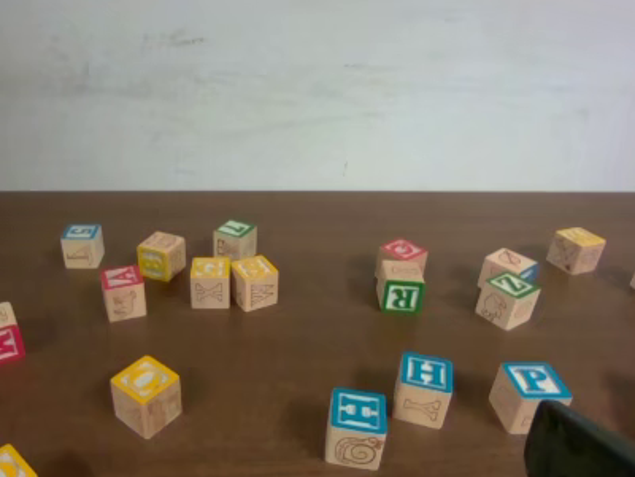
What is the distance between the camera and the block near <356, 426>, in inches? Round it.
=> About 11 in
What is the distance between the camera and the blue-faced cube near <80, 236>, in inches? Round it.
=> About 18 in
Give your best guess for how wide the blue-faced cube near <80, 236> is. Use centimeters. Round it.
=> About 4 cm
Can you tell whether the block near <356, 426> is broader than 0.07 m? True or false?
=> False
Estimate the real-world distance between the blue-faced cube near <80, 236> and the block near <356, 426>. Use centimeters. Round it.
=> About 30 cm
